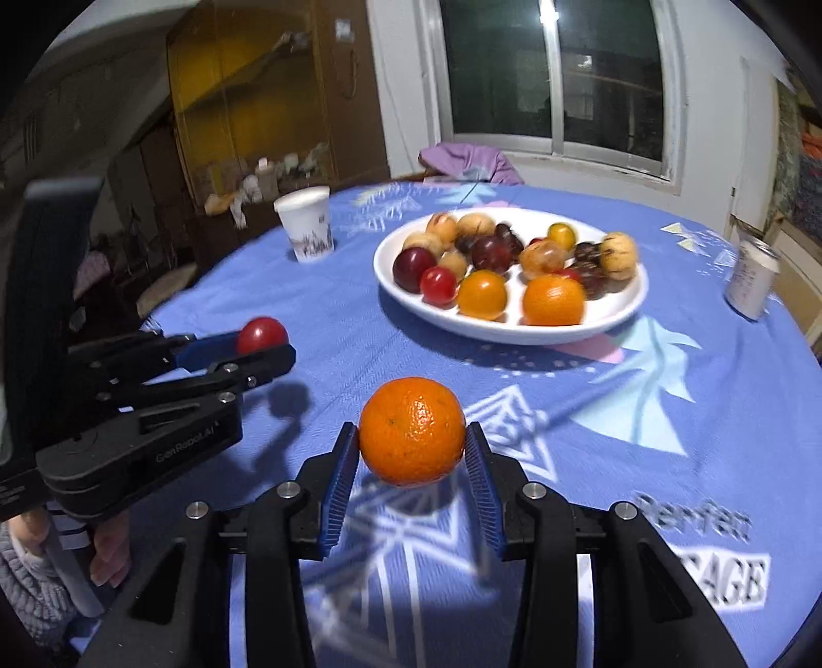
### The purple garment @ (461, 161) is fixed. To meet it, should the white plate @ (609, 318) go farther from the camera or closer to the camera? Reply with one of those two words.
Farther

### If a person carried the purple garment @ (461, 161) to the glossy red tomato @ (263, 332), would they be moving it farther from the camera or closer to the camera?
Closer

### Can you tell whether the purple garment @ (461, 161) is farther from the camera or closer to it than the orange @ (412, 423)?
Farther

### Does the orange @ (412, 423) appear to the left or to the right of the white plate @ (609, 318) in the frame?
Left

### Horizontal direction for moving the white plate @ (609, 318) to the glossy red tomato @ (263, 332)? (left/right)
Left

